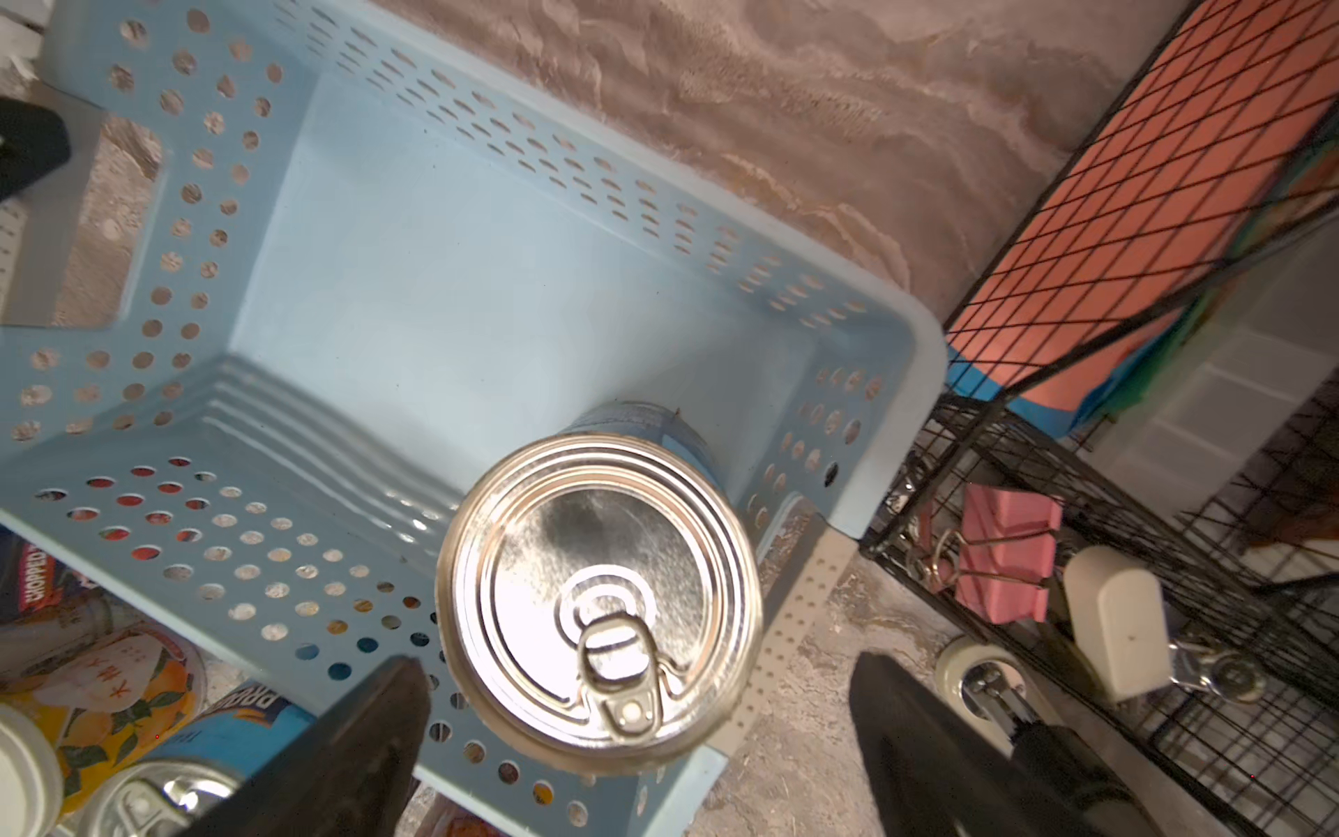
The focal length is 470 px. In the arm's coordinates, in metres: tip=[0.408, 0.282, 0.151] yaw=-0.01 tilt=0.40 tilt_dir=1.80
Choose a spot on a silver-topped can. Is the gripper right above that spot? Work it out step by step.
Silver-topped can: at (602, 602)
Spot straight below the gripper: (658, 611)
Error right in the image ≈ -0.016 m
Error up in the image ≈ 0.001 m
Image right, in the arm's axes = (cos(yaw), sin(yaw)) = (cos(-0.01), sin(-0.01)) = (1.000, -0.010)
Image up, in the arm's axes = (-sin(yaw), cos(yaw)) = (0.010, 1.000)
Move = error right × image right + error up × image up = -0.016 × (1.000, -0.010) + 0.001 × (0.010, 1.000) = (-0.016, 0.001) m
Target = tip + move = (0.408, 0.282) + (-0.016, 0.001) = (0.392, 0.283) m
Length of the move = √((-0.016)² + 0.001²) = 0.016 m
Lined up (within 0.02 m)? 0.016 < 0.02, so yes
